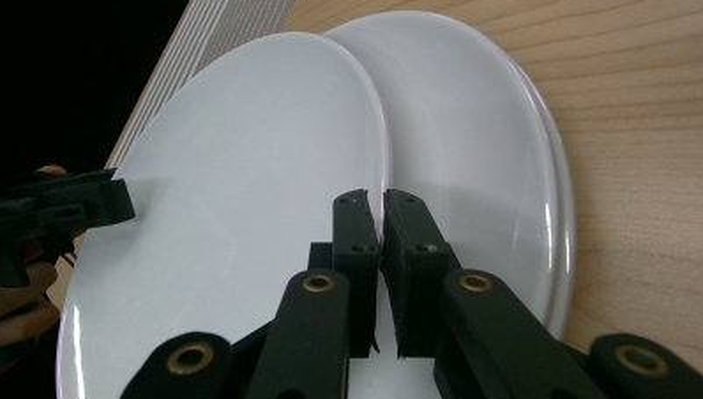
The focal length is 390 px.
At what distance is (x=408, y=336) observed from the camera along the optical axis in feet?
0.254

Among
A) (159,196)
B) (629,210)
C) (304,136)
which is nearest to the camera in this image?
(629,210)

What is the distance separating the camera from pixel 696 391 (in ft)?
0.164

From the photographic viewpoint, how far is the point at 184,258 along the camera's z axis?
20.0 cm

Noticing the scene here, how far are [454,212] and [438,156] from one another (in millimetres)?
25

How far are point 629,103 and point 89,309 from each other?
257 mm

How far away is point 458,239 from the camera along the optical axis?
100 mm

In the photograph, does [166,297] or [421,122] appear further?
[166,297]

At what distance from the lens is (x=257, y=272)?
0.169 meters

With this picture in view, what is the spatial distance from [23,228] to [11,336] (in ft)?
0.282

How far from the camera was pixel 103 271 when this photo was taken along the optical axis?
216 millimetres

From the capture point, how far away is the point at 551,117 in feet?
0.376

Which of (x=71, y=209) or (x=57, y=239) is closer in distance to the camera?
(x=71, y=209)

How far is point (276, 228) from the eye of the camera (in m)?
0.172

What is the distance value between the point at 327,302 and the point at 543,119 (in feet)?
0.281

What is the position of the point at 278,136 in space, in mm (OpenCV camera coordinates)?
(-36, -31, 188)

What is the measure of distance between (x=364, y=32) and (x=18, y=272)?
229 mm

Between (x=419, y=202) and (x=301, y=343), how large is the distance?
0.049m

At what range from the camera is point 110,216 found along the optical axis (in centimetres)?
20.3

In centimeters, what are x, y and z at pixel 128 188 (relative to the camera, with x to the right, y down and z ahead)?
(-13.7, -0.7, 23.2)

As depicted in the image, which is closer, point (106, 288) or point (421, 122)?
point (421, 122)

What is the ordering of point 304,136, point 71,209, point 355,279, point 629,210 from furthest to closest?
1. point 71,209
2. point 304,136
3. point 629,210
4. point 355,279

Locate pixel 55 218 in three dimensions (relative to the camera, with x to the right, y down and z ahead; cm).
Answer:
(-15.7, 1.0, 19.9)
